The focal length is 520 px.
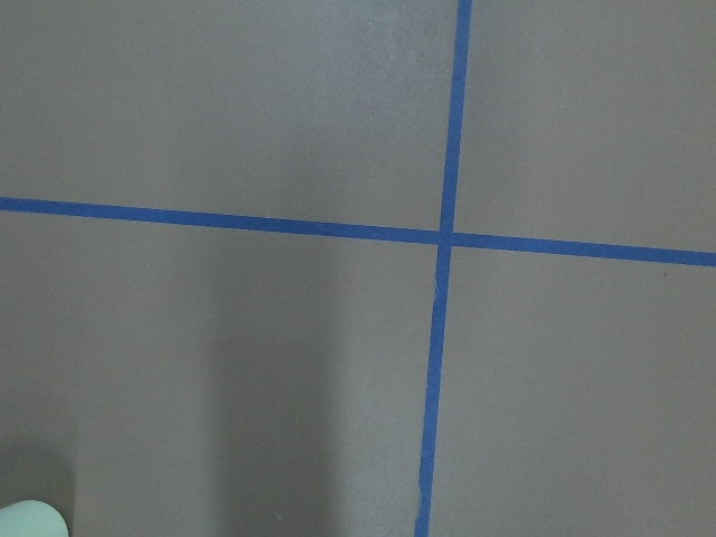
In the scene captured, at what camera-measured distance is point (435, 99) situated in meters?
0.39

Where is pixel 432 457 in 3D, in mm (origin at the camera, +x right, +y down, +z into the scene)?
(55, 140, 379)

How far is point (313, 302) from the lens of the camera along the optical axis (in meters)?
0.38

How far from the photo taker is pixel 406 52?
1.268ft

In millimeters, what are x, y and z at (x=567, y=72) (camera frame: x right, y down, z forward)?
(155, -144, 382)

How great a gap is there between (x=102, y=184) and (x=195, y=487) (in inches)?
9.39

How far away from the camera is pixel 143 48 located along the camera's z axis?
1.289 feet

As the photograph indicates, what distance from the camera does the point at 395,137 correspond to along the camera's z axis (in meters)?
0.39

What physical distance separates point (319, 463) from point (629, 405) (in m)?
0.23

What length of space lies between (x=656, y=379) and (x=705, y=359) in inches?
1.53

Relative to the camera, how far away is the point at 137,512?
38.4cm

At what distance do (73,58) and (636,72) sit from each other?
42.5cm

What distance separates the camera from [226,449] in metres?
0.38

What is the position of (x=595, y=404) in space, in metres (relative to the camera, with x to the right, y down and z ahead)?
(0.174, 0.101, 0.377)

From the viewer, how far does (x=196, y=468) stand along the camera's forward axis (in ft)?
1.26

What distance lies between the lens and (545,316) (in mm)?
379

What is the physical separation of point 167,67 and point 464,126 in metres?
0.23

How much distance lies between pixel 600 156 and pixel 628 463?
0.23m
